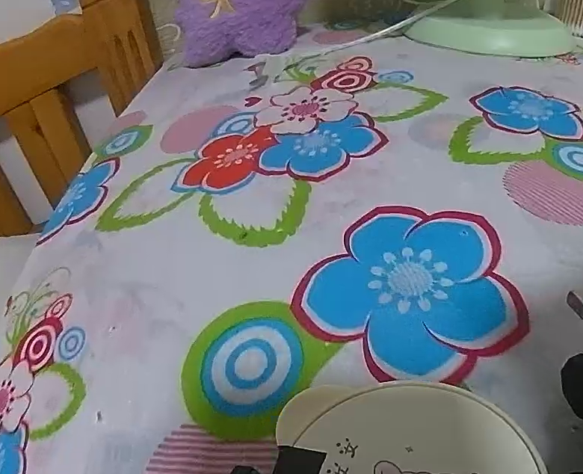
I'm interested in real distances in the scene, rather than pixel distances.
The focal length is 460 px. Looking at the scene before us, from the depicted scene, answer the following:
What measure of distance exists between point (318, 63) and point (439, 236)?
9.81 inches

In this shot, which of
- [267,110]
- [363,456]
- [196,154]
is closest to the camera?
[363,456]

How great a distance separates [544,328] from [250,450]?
0.351 feet

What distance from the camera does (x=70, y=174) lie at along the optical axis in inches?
23.47

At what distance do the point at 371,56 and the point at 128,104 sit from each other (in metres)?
0.303

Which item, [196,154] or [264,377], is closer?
[264,377]

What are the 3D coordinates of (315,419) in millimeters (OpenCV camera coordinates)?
(6, 49, 118)

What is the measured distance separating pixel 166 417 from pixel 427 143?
0.625 feet

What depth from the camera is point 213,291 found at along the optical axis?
0.613ft

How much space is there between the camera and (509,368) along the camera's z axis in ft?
0.428

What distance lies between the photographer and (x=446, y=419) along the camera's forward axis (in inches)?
4.26

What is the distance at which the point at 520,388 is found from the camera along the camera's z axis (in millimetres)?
124

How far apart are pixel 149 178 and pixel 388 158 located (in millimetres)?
144

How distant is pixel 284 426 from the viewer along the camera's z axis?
0.118 m

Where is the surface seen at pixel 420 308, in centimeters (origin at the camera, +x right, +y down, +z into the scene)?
(4.6, 2.5, 15.7)

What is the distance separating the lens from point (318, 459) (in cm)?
10.8

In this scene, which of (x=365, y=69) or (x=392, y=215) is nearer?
(x=392, y=215)

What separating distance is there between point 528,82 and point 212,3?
29.1cm

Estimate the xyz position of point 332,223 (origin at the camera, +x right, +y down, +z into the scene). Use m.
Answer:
(0.018, -0.006, 0.203)

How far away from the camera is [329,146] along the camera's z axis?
0.259 meters

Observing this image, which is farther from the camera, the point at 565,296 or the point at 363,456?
the point at 565,296

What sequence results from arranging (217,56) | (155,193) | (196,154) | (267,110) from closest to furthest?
1. (155,193)
2. (196,154)
3. (267,110)
4. (217,56)

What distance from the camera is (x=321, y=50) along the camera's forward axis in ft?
1.342
